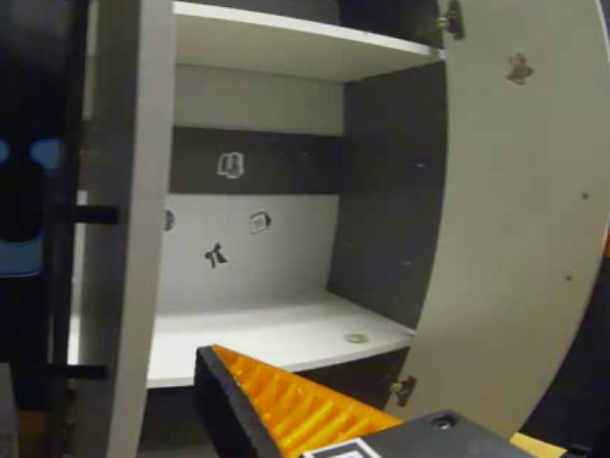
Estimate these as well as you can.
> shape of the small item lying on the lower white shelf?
flat and roughly oval
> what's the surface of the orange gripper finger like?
ribbed, with diagonal ridges
> If I'm looking through this camera, how far away is the cabinet at (261, 188)? In centimetres, please. Tell me briefly.
78.4 cm or so.
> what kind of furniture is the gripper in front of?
an open cabinet with shelves
> In terms of distance from the camera, by what margin does the spot at pixel (313, 69) exceed the spot at pixel (151, 168)? In centimetres, please. Tell me briefly.
The spot at pixel (313, 69) is farther by 55.3 cm.
> Could you check if the spot at pixel (355, 442) is closer to the camera than 24 cm? (yes/no)
Yes
